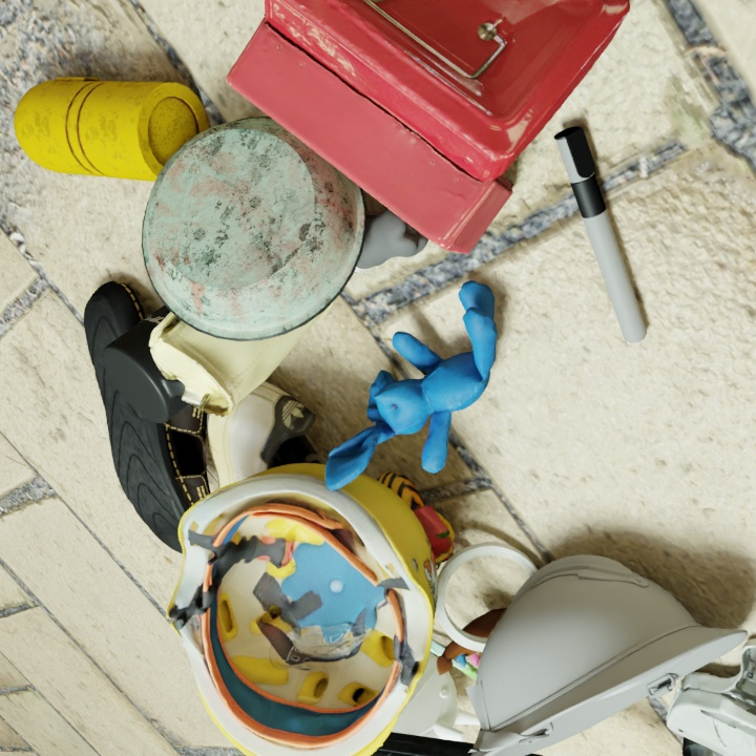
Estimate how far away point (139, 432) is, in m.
0.864
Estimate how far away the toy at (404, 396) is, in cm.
69.4
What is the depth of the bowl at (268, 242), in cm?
63.1
